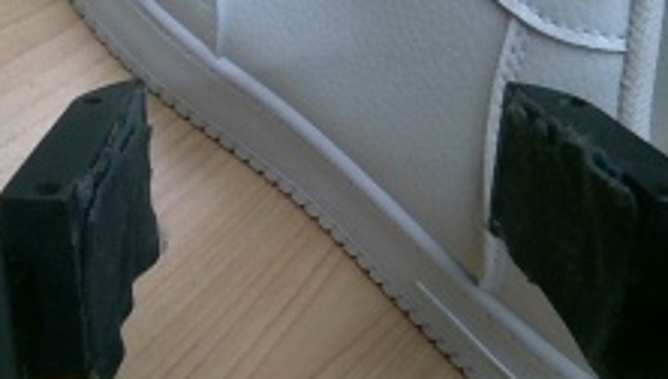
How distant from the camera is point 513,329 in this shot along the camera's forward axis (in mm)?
161

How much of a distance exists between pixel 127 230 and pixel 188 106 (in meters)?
0.090

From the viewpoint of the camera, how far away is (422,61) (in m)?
0.134

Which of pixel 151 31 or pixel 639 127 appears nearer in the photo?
pixel 639 127

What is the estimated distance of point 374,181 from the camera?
0.156 m

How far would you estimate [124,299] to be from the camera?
0.292 ft

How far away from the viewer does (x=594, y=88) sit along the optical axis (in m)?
0.105

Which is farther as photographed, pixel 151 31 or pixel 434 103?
pixel 151 31

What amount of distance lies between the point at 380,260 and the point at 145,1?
0.090 metres

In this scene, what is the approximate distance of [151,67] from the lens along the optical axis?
0.558 feet

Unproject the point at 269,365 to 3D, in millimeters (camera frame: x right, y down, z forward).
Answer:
(-17, 44, 169)

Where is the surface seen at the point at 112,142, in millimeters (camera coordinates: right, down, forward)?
(-29, -6, 83)

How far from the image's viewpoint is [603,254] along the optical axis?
0.083 metres

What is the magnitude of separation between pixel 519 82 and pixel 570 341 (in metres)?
0.065

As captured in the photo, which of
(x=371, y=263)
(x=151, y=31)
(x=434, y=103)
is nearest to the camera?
(x=434, y=103)

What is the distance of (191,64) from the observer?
16.0 centimetres

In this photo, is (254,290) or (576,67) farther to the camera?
(254,290)

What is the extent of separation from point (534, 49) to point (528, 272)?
0.129ft

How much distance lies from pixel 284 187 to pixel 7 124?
75 millimetres

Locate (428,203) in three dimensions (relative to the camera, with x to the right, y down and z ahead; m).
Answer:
(0.021, 0.003, 0.151)

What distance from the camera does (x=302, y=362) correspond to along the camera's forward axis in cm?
17.3

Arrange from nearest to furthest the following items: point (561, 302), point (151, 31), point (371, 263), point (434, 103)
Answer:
point (561, 302) < point (434, 103) < point (151, 31) < point (371, 263)
